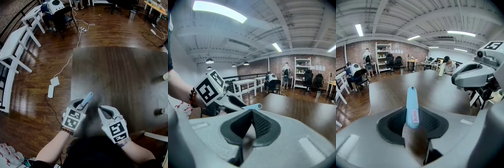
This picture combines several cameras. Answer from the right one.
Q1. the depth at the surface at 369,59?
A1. Seen from the camera, the surface at 369,59 lies at a depth of 163.0 cm.

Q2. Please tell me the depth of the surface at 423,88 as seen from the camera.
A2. Looking through the camera, the surface at 423,88 is about 44.2 cm away.

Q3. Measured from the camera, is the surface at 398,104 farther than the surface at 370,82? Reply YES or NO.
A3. NO

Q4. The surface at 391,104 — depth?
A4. Measured from the camera, the surface at 391,104 is 24.6 cm away.

